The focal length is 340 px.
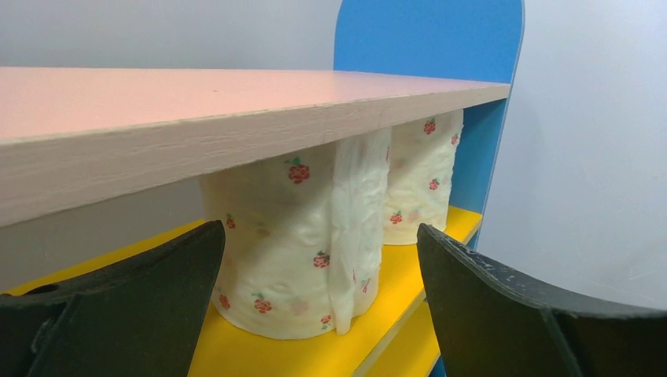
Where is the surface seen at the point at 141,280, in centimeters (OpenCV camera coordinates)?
(-4.8, 2.3, 8.5)

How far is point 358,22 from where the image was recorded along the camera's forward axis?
377 millimetres

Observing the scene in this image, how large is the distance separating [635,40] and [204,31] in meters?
0.530

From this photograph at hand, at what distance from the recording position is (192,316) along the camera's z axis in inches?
4.62

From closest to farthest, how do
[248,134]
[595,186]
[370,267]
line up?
[248,134] → [370,267] → [595,186]

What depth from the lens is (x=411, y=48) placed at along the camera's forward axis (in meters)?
0.350

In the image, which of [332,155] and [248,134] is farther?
[332,155]

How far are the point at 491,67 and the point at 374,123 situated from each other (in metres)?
0.246

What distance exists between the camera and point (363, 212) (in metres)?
0.171

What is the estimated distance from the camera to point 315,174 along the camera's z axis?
0.144m

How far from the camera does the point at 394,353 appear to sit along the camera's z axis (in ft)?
1.121

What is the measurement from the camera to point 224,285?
0.185 metres

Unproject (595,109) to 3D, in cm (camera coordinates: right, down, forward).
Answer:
(37.1, -11.4, 47.3)

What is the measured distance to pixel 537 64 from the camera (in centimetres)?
49.3

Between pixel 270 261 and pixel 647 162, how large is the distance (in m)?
0.552

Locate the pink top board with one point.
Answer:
(196, 103)

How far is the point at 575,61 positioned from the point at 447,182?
350 millimetres

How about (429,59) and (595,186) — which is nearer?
(429,59)
